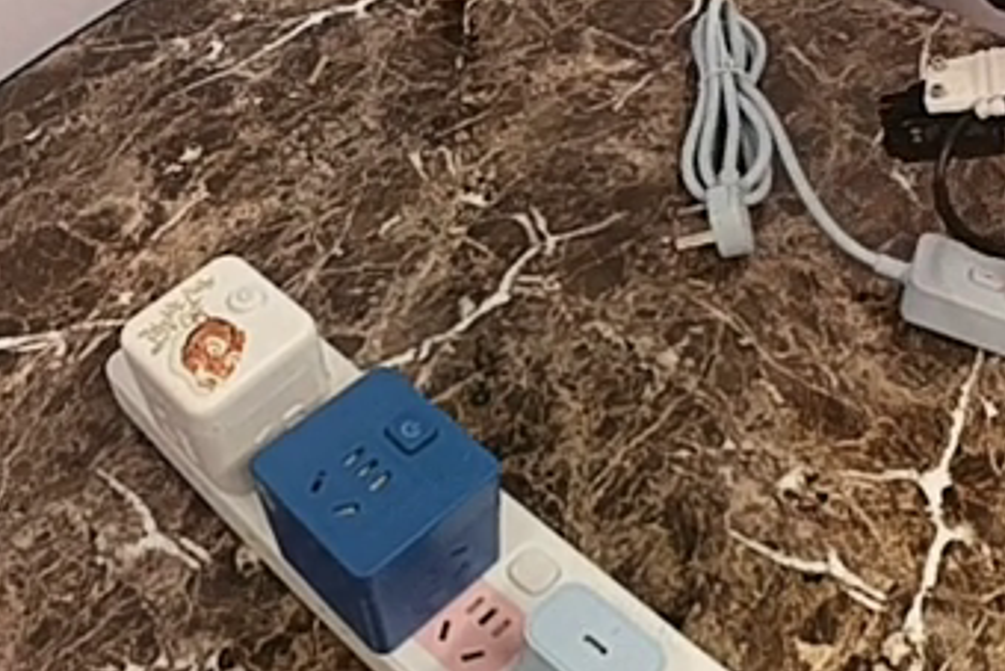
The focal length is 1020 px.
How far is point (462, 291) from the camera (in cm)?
47.9
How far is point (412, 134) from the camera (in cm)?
54.8
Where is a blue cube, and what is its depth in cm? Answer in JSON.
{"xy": [379, 492], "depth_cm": 30.5}
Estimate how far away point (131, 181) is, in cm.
51.9
